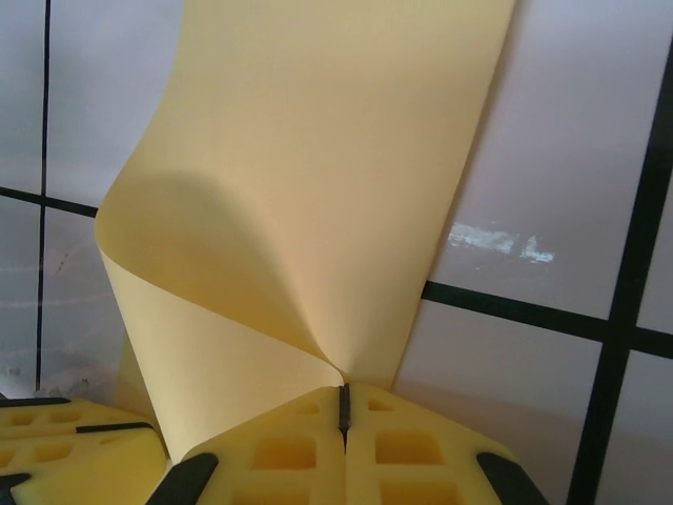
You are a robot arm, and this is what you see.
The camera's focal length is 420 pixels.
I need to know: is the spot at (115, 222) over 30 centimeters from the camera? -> no
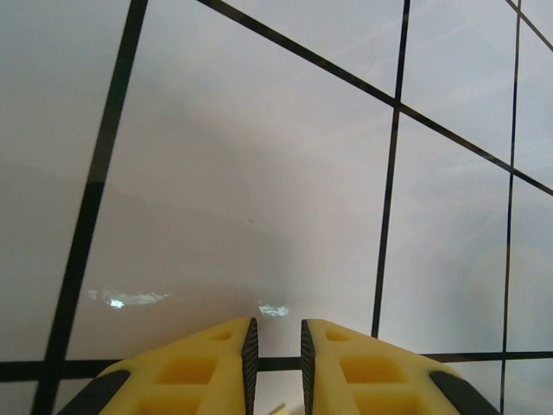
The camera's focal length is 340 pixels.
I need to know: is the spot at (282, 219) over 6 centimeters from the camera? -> yes
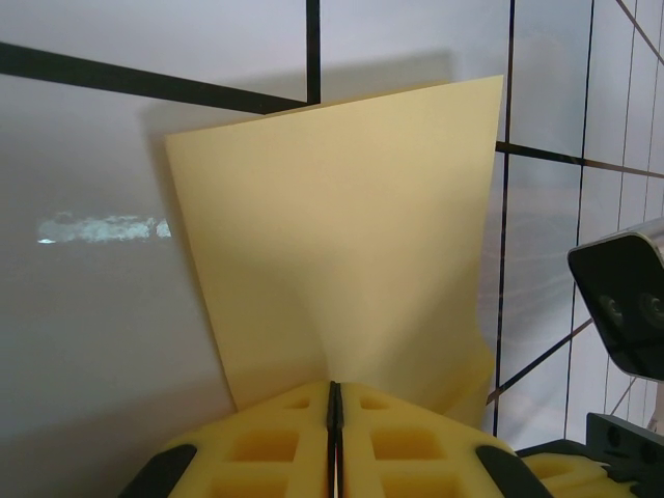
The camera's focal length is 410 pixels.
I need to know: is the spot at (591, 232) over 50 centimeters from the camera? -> no
